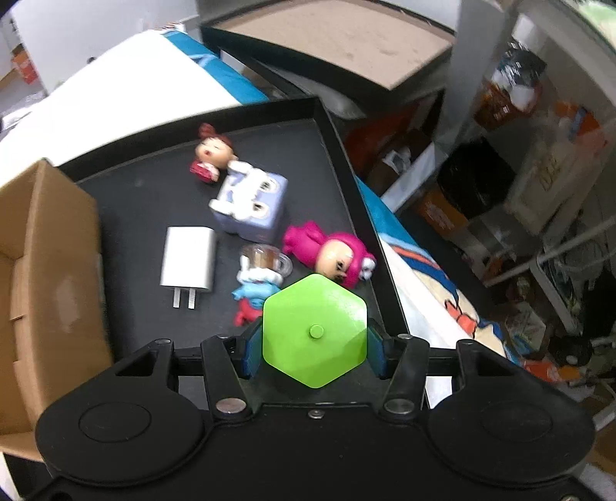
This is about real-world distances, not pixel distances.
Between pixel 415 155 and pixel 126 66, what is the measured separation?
0.700 metres

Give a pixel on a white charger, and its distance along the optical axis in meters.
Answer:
(189, 262), 0.203 meters

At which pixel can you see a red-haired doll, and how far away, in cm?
(214, 152), 22.6 cm

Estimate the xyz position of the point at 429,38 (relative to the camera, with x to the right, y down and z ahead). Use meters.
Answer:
(0.248, -0.471, 0.456)

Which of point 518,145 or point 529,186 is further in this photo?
point 518,145

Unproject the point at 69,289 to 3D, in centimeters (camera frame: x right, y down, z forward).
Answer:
(-16.6, 2.3, 14.0)

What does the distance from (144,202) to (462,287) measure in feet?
1.822

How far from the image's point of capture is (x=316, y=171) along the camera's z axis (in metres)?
0.263

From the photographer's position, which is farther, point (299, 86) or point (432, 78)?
point (432, 78)

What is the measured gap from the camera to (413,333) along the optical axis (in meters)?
0.219

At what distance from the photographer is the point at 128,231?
0.743 feet

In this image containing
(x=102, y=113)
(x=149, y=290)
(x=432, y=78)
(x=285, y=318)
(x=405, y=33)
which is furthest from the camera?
(x=405, y=33)

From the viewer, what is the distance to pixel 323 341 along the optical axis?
5.23 inches

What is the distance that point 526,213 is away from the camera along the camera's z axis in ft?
1.476

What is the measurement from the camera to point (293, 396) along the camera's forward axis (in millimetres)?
199

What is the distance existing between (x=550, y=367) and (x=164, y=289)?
77.7 cm

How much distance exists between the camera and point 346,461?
42mm

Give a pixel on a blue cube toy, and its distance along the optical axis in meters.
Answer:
(256, 208), 0.203 meters

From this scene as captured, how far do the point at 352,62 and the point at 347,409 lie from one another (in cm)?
45.1

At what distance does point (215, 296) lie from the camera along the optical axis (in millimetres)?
217
